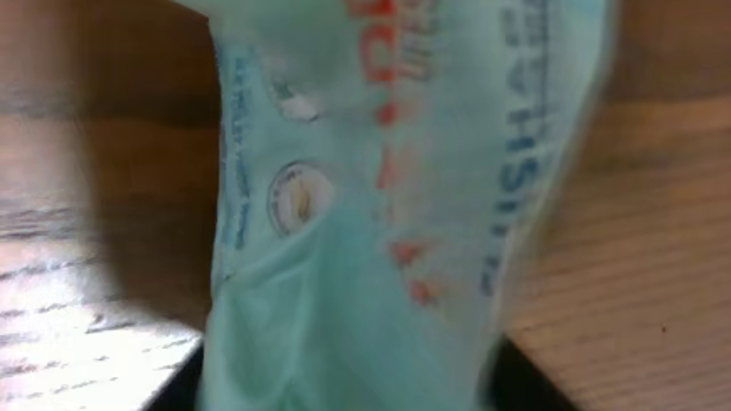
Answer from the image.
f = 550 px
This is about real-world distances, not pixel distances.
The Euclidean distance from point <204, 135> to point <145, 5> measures 2 cm.
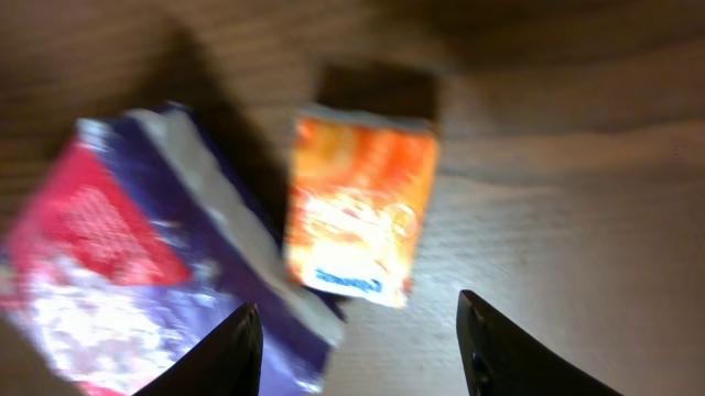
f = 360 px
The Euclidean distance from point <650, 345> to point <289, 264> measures 16 cm.
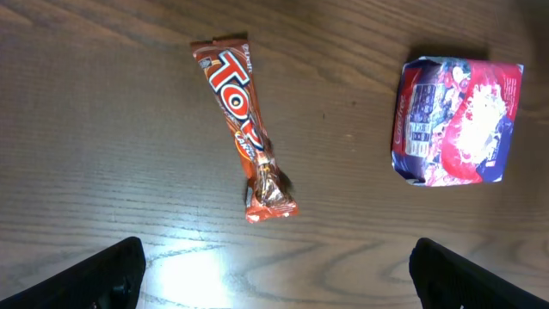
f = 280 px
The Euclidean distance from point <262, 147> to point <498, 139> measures 26 cm.
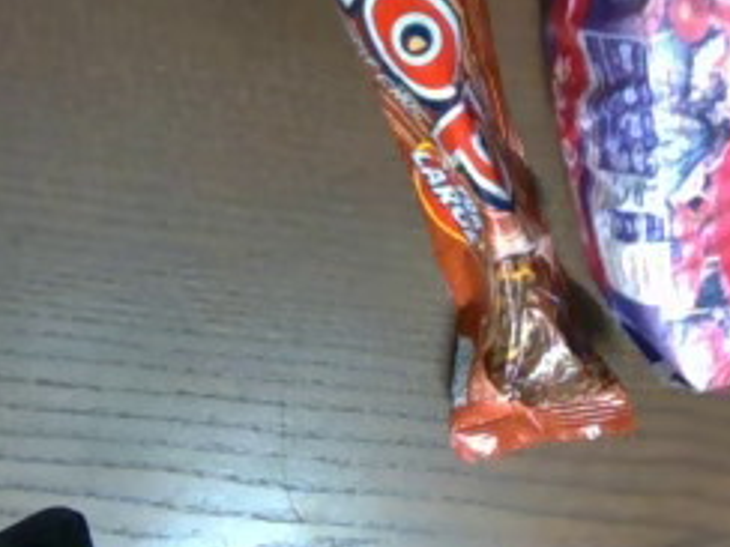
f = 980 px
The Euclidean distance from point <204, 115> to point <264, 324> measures 6 cm.
